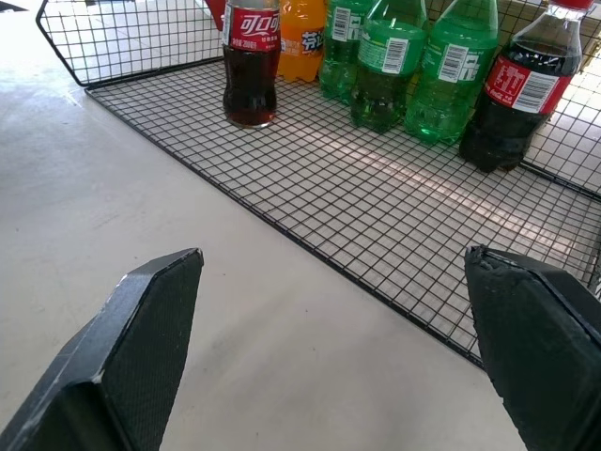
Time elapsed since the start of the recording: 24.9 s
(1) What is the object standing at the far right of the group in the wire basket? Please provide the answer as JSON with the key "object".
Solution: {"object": "cola bottle"}
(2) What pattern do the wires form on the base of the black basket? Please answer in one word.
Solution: Grid
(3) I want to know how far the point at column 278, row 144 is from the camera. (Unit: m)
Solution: 0.362
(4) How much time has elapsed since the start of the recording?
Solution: The time elapsed since the start of the recording is 24.9 seconds.
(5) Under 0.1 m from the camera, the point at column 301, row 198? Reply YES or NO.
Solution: NO
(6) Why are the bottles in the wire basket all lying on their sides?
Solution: The bottles are not lying on their sides; they are standing upright.
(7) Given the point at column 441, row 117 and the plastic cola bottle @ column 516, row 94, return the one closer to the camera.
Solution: plastic cola bottle @ column 516, row 94
